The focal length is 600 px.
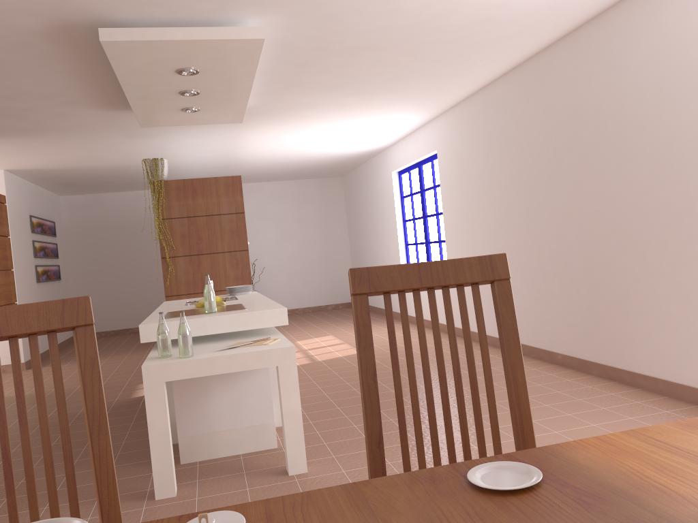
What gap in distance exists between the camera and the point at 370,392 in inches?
47.1

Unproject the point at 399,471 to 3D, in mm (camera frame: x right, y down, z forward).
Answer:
(247, 1023, 2940)

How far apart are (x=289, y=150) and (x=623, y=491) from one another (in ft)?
24.7

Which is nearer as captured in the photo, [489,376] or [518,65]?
[489,376]

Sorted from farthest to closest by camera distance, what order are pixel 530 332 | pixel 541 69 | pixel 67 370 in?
1. pixel 67 370
2. pixel 530 332
3. pixel 541 69

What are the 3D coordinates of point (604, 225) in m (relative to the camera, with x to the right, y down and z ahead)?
(1.77, -0.25, 4.20)

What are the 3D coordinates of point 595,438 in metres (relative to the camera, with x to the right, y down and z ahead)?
(0.42, 0.30, 1.03)

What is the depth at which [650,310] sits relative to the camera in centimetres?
384

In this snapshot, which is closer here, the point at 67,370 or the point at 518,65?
the point at 518,65

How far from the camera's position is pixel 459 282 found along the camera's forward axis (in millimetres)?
1248

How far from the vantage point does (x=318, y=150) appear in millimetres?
8328

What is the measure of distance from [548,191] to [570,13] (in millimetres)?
1374

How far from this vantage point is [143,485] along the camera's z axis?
3.09 meters

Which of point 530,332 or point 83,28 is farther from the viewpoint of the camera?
point 530,332

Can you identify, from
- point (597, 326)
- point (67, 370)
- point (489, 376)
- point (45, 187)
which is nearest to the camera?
point (489, 376)

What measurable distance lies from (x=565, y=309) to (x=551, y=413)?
4.39ft

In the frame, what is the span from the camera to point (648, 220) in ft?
12.4

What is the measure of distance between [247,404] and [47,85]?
2800mm

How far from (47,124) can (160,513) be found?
13.5 ft

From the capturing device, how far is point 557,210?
15.5 feet

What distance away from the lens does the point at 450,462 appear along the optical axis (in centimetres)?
121

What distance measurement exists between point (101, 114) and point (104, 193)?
559 centimetres

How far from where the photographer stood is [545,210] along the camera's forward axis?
4887mm
